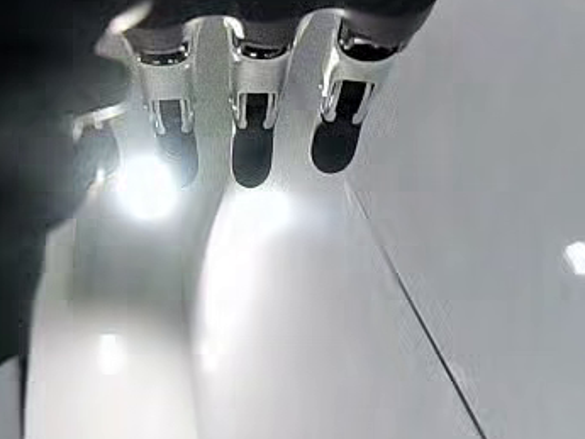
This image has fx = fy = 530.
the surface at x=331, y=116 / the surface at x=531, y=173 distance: 34 centimetres
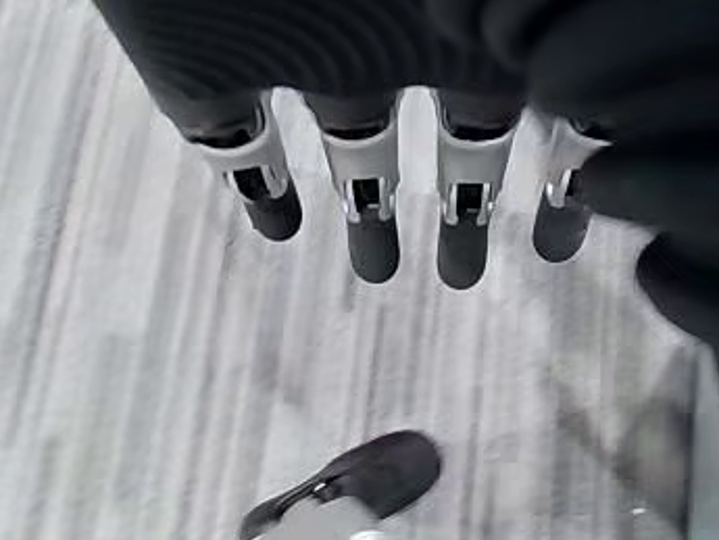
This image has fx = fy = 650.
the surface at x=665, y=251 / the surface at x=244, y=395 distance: 55 centimetres
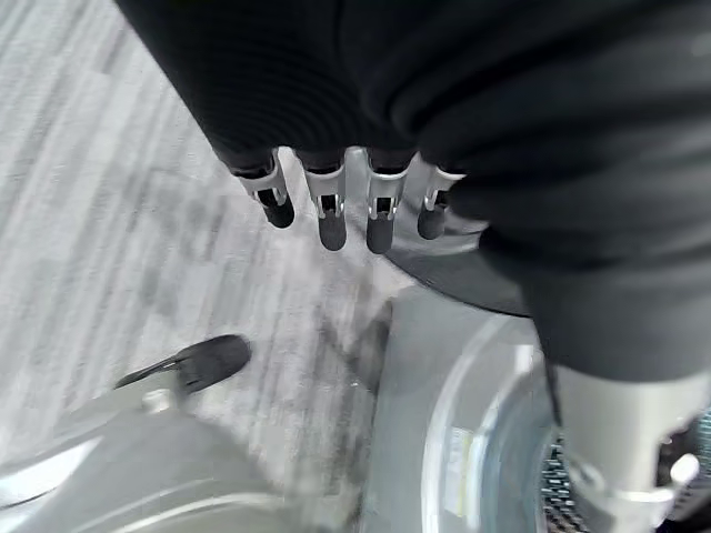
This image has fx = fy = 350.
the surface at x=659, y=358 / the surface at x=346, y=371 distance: 55 centimetres
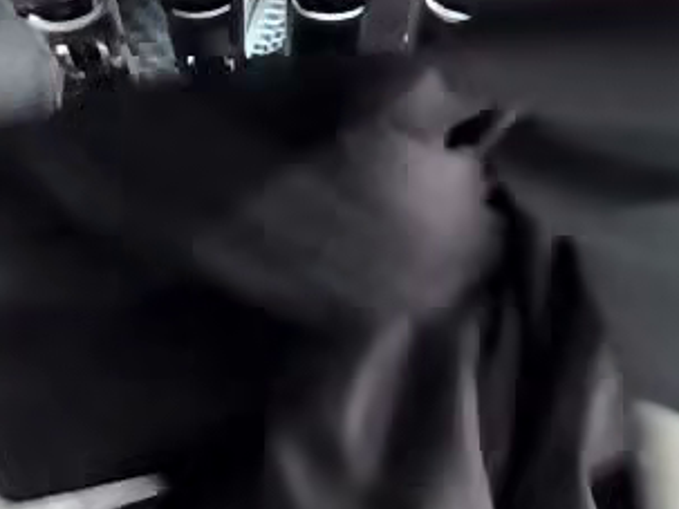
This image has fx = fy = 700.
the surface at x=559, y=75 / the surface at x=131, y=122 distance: 9 centimetres
